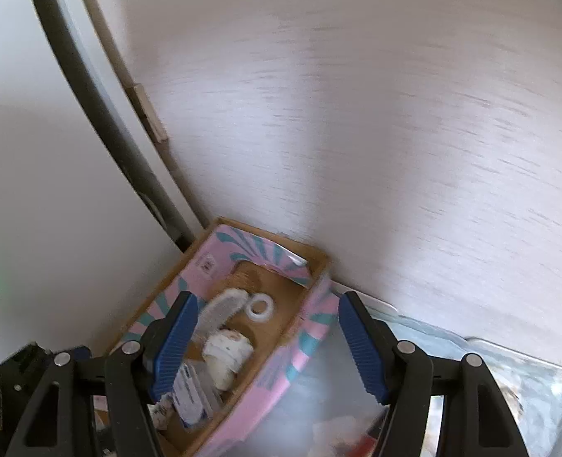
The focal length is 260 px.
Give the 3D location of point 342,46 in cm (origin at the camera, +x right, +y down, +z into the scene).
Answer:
(3.8, -10.5, 11.7)

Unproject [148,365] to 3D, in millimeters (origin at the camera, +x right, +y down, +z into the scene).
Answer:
(-39, 41, 61)

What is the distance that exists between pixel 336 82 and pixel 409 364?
0.502ft

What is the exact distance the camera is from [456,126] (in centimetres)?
11.3

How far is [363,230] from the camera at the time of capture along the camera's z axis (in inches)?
9.02

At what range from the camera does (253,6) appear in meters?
0.12

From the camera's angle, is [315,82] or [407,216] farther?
[407,216]

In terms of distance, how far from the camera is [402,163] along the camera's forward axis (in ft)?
0.51

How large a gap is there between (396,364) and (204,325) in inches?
12.07

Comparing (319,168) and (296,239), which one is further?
(296,239)

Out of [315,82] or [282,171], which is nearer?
[315,82]

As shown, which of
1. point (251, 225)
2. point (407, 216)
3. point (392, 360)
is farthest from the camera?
point (251, 225)

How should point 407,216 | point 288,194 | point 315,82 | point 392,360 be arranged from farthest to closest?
point 288,194 > point 407,216 > point 315,82 > point 392,360

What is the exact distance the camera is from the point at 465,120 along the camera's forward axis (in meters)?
0.11

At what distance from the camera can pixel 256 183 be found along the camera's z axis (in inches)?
10.40

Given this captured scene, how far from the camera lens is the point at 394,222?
0.20 meters

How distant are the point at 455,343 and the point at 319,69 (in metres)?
0.34

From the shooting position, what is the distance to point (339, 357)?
0.946 feet

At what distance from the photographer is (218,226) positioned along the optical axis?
0.35m

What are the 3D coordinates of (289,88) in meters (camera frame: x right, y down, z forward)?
(0.007, -0.098, 0.160)

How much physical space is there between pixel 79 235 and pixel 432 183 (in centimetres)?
36.2

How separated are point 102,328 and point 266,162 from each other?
1.094 feet

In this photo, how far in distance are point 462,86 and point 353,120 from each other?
77 mm
